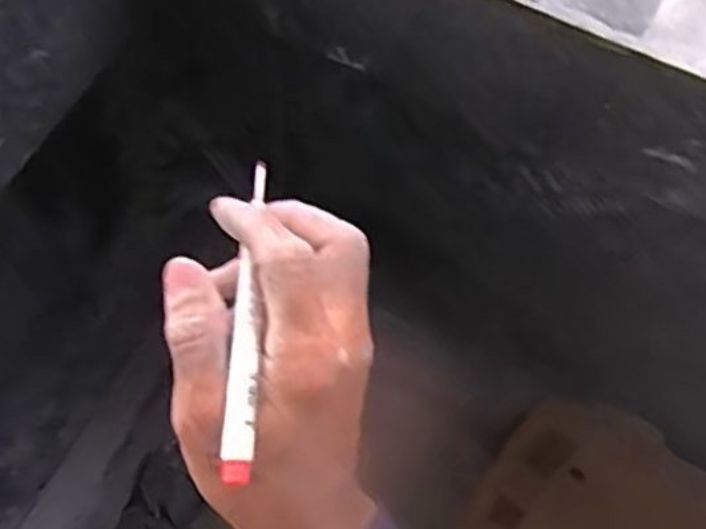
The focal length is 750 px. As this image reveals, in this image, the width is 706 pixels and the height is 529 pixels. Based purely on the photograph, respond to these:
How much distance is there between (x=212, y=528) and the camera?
134.7 cm

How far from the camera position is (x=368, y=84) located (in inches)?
28.05

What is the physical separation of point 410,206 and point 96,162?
0.381 meters

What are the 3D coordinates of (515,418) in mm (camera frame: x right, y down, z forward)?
(274, 259, 1274)

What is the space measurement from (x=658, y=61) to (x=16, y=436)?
0.884 meters

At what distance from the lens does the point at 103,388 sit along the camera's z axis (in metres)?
1.113

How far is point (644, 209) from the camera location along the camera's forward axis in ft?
2.224

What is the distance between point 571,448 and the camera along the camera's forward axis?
1271 mm

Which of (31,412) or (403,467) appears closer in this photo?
(31,412)

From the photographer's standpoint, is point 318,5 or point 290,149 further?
point 290,149

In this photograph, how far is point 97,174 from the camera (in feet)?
2.985

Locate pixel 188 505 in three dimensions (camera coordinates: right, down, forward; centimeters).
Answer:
(-29.3, 42.9, 134.2)

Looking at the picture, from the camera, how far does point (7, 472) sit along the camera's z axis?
1019 millimetres

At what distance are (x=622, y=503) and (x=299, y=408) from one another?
1.141 m

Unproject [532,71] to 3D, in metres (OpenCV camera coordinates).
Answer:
(0.130, -0.141, 0.545)

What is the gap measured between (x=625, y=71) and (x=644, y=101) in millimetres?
34

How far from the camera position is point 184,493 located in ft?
4.376

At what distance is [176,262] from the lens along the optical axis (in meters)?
0.294

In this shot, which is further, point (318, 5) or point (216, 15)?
point (216, 15)

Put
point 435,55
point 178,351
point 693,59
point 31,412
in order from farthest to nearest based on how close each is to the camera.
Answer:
1. point 31,412
2. point 435,55
3. point 693,59
4. point 178,351

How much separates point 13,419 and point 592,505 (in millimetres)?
922

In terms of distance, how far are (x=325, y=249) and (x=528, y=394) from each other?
0.965 metres

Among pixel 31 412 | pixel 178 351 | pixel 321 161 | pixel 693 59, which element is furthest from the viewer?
pixel 31 412
